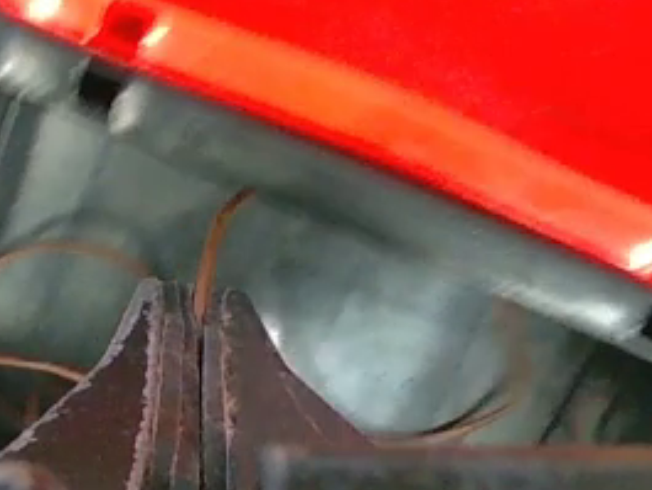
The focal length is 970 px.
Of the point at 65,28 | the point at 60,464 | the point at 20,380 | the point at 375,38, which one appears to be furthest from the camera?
the point at 20,380

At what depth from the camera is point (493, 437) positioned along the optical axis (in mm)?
231

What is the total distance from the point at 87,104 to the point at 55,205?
0.290ft

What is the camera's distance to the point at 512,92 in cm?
21.2

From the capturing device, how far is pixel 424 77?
0.210 metres

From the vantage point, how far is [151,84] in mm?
135

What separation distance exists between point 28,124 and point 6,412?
7.2cm

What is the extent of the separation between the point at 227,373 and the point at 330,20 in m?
0.120

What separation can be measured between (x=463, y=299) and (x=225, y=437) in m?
0.142

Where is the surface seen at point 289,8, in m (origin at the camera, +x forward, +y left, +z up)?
(0.207, 0.008, 0.051)

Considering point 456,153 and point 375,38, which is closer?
point 456,153

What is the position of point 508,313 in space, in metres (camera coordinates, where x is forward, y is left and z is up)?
(0.226, -0.041, -0.015)

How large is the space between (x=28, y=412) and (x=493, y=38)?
0.460 ft

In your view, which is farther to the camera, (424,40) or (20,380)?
(20,380)

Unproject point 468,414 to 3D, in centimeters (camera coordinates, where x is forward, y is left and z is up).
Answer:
(23.3, -3.3, -3.9)

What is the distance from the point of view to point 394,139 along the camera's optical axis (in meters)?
0.139

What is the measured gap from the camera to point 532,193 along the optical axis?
0.462ft

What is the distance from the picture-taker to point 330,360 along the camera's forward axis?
23.1cm

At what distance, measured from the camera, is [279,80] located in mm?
137

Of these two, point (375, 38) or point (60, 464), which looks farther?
point (375, 38)

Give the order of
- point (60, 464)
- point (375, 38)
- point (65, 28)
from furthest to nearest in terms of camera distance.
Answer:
point (375, 38) > point (65, 28) > point (60, 464)

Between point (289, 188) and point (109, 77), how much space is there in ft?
0.100

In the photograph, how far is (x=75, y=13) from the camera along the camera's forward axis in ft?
0.439
